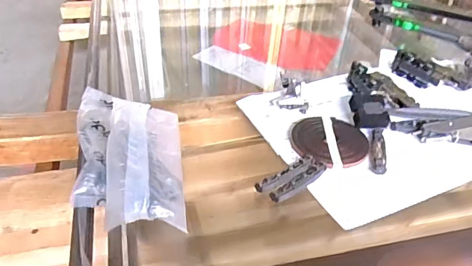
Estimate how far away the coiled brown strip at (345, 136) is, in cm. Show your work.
Edges: (292, 126), (366, 156)
Physical size ≈ 8.3 cm
Apparent size = √((366 - 292)² + (156 - 126)²) = 80 px
Focal length ≈ 410 px
Distance from the camera = focal length · physical size / apparent size = 410 · 8.3 / 80 = 42.5 cm
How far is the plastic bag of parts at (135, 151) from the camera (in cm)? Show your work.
Edges: (109, 94), (109, 230)
Physical size ≈ 12.5 cm
Apparent size = 230 - 94 = 136 px
Distance from the camera = focal length · physical size / apparent size = 410 · 12.5 / 136 = 37.7 cm
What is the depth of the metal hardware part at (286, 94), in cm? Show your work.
Edges: (270, 100), (306, 112)
Physical size ≈ 4.4 cm
Apparent size = √((306 - 270)² + (112 - 100)²) = 38 px
Distance from the camera = focal length · physical size / apparent size = 410 · 4.4 / 38 = 47.5 cm
